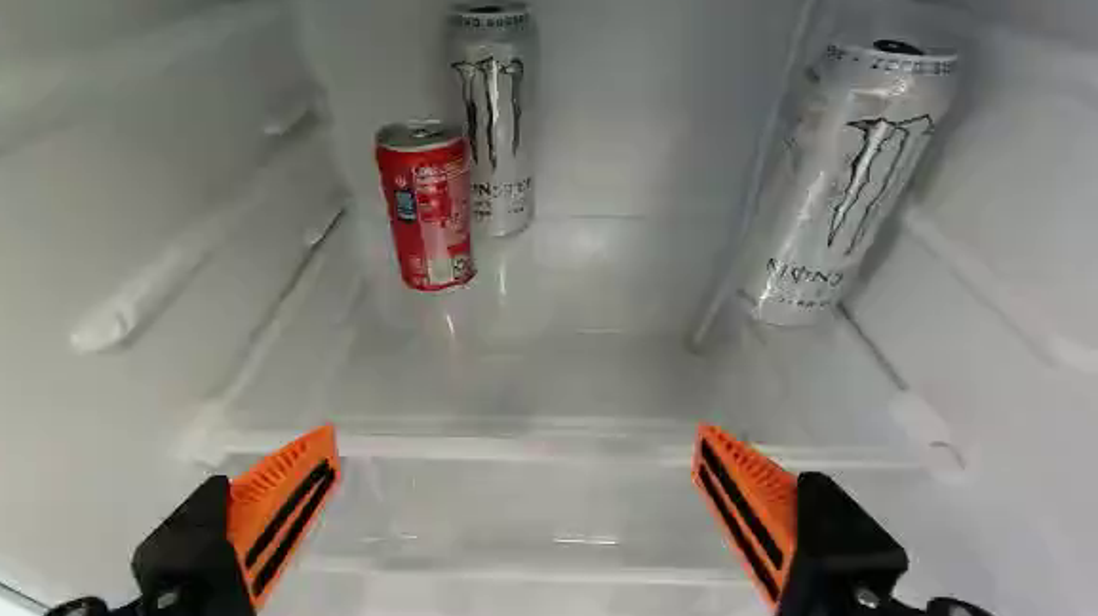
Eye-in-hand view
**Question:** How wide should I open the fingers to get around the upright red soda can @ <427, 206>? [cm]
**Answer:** ~5.1 centimeters

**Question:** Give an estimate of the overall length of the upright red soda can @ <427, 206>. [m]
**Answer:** ~0.107 meters

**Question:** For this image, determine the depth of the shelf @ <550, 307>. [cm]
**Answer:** ~49.7 centimeters

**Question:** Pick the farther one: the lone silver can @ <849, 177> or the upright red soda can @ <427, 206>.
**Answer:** the upright red soda can

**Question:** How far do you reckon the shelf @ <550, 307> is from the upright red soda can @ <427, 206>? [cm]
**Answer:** ~24.4 centimeters

